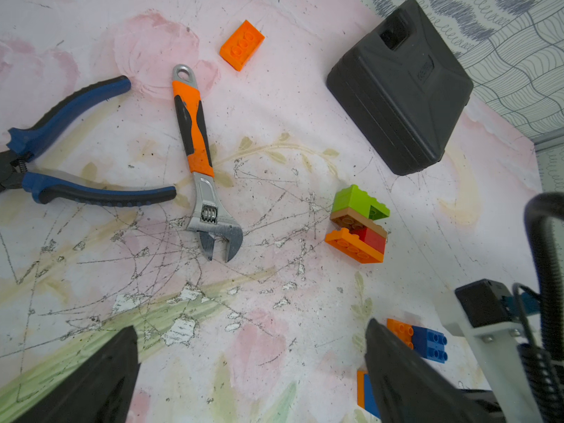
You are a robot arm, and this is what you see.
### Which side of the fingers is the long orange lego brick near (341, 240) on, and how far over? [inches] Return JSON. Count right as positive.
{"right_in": 4.1}

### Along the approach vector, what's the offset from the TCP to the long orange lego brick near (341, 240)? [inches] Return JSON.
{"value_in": 6.6}

